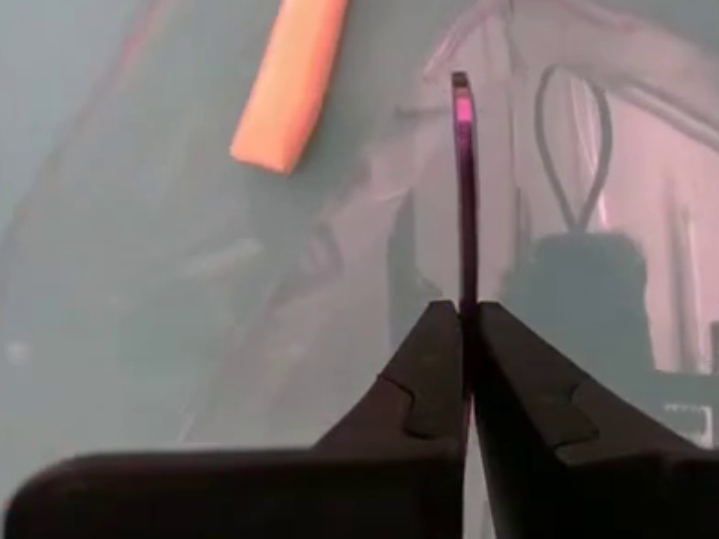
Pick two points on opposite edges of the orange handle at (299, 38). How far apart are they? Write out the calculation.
Physical span ≈ 1.9 cm
Opposite edges: (274, 30), (336, 51)
Span in pixels = sqrt((336 - 274)^2 + (51 - 30)^2) = 65 px
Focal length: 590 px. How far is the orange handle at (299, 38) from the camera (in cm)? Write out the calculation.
Distance from the camera = focal length * physical span / span in pixels = 590 * 1.9 / 65 = 17.2 cm
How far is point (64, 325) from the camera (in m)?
0.198
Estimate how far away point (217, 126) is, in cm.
18.7
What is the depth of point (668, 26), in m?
0.151
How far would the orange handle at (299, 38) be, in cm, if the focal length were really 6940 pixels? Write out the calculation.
Distance from the camera = focal length * physical span / span in pixels = 6940 * 1.9 / 65 = 202.9 cm
